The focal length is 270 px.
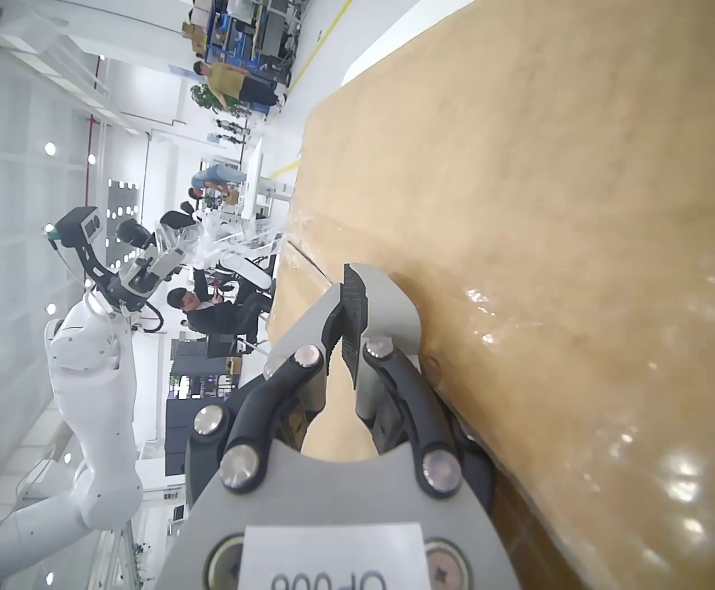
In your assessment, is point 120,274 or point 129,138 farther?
point 129,138

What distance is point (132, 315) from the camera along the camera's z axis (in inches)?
15.87

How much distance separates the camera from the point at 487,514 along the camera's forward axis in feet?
0.179

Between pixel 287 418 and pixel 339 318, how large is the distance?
45 millimetres

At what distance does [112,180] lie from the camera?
579.1 centimetres

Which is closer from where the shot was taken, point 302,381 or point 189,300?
point 302,381

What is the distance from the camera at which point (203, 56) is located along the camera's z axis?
4.757 metres

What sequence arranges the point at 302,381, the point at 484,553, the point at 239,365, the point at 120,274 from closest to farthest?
1. the point at 484,553
2. the point at 302,381
3. the point at 120,274
4. the point at 239,365

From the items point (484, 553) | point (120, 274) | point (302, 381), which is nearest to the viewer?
point (484, 553)

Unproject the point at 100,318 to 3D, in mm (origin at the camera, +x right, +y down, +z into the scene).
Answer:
(-365, 47, 377)

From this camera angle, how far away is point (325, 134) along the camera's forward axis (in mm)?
200

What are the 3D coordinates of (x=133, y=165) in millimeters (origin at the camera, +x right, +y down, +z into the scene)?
(-4958, -2788, 5916)

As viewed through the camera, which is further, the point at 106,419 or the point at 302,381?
the point at 106,419

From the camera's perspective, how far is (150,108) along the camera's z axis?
559.1cm

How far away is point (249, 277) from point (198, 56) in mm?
5455

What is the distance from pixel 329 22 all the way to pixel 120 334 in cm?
392.6

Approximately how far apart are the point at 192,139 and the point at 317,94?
4766mm

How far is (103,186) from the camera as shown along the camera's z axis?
5737 mm

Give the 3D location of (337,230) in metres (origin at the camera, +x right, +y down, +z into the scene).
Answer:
(-0.008, -0.036, 0.176)

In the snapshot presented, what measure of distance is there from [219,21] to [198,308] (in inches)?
213.46

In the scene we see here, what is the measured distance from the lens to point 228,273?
2.222m

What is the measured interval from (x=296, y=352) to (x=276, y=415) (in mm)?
20

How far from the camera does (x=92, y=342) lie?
0.379 metres
